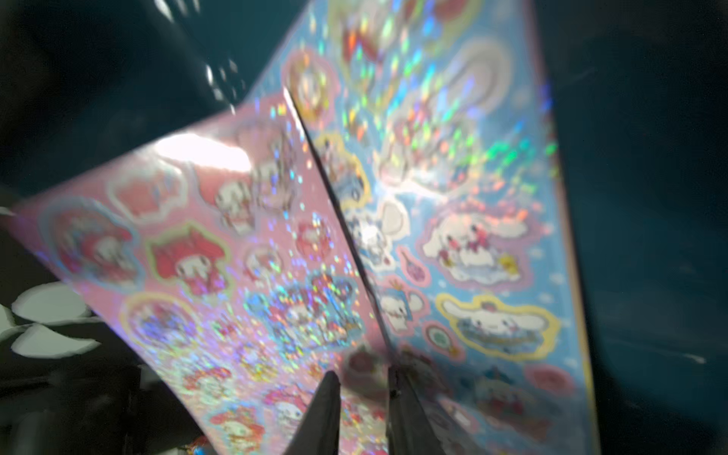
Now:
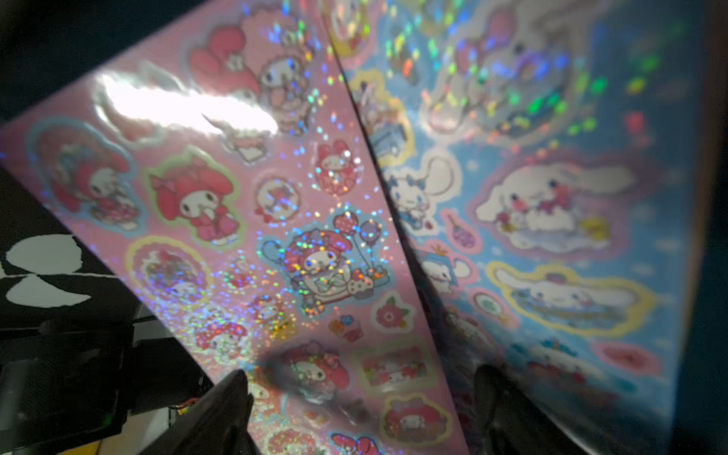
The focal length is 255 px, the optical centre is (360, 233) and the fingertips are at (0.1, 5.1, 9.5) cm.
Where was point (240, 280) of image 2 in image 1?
[227, 329]
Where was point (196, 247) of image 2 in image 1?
[188, 301]
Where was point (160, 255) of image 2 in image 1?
[154, 308]
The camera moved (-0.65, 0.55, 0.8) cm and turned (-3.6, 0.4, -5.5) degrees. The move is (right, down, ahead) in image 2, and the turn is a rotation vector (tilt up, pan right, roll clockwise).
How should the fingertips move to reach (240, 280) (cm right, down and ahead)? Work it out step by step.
In image 1: (227, 329)
Lens distortion: small, but non-square pixels can throw off triangulation
Estimated depth ≈ 8.2 cm
Right of the camera = (x - centre x) * depth / focal length = (240 - 360) * 8.2 / 255 = -3.9 cm
Down from the camera = (y - centre y) * depth / focal length = (280 - 233) * 8.2 / 255 = 1.5 cm
Offset = (right, down, depth) - fingertips = (-3.9, 1.5, 8.2) - (0.1, 5.1, 9.5) = (-4.0, -3.6, -1.3) cm
If I closed now, would that point be between the fingertips? no
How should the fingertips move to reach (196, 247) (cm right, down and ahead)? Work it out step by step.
In image 1: (188, 301)
Lens distortion: small, but non-square pixels can throw off triangulation
Estimated depth ≈ 7.8 cm
Right of the camera = (x - centre x) * depth / focal length = (196 - 360) * 7.8 / 255 = -5.0 cm
Down from the camera = (y - centre y) * depth / focal length = (247 - 233) * 7.8 / 255 = 0.4 cm
Offset = (right, down, depth) - fingertips = (-5.0, 0.4, 7.8) - (0.1, 5.1, 9.5) = (-5.1, -4.7, -1.7) cm
If I closed now, would that point be between the fingertips? no
